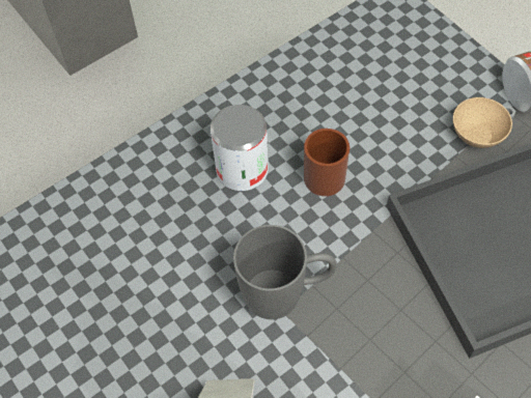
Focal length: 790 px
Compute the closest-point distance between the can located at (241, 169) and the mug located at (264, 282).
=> 116 millimetres
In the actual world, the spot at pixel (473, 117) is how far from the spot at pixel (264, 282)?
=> 399 millimetres
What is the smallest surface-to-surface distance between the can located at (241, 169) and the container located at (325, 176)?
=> 51 millimetres
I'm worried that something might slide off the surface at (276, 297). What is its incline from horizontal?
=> 88 degrees
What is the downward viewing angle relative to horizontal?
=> 60 degrees
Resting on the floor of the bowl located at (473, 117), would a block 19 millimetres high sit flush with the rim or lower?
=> yes
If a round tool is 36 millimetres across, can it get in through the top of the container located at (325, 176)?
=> yes
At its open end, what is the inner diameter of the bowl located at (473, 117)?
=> 79 millimetres
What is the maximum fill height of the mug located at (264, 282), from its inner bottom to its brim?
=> 109 millimetres
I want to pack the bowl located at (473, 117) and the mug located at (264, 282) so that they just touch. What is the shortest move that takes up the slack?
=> 279 millimetres
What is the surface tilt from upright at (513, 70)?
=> 0 degrees
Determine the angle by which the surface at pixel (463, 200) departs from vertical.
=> 90 degrees
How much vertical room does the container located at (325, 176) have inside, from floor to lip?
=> 75 millimetres
